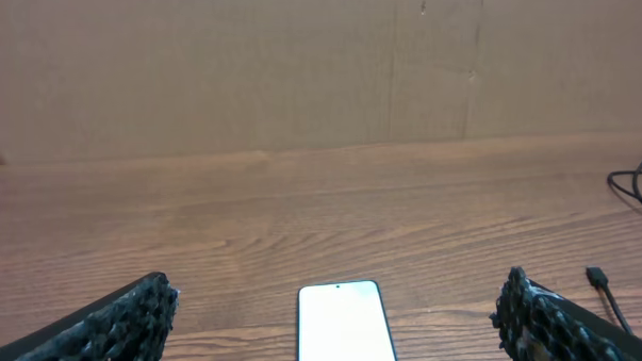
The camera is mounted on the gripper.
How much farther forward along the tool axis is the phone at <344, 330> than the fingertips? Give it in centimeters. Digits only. 12.6
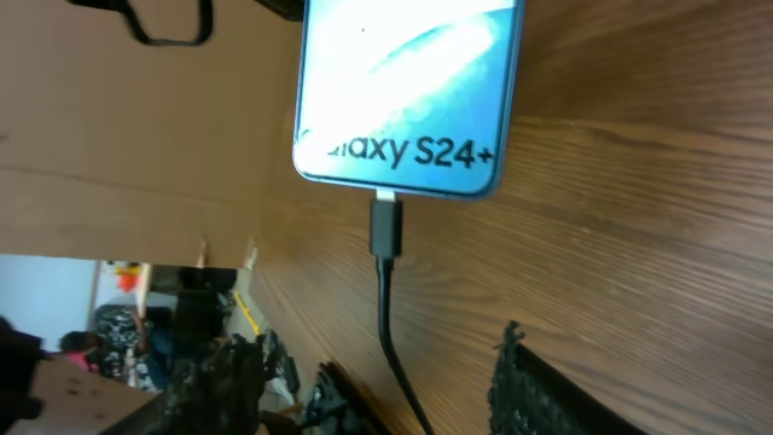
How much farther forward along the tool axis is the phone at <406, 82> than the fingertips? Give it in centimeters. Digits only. 6.0
